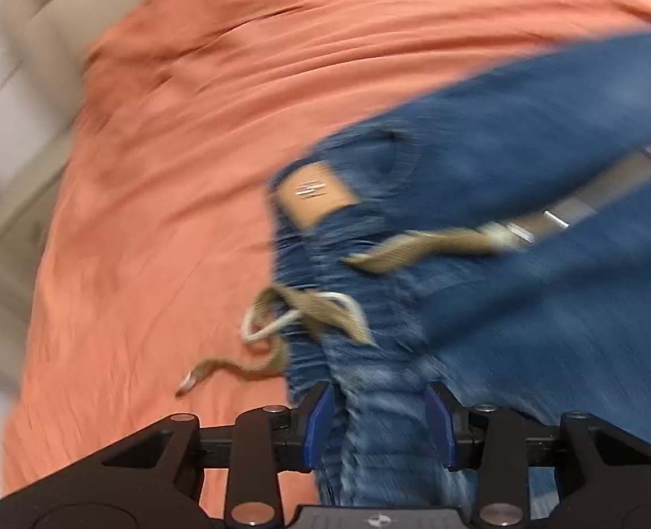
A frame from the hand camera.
Not the pixel distance, the real one: how far is the surface at (219, 24) from the surface at (389, 318)?
75.9 cm

Where in the image can you see the orange bedsheet? Answer 'can't see it' if you can't see it.
(206, 137)

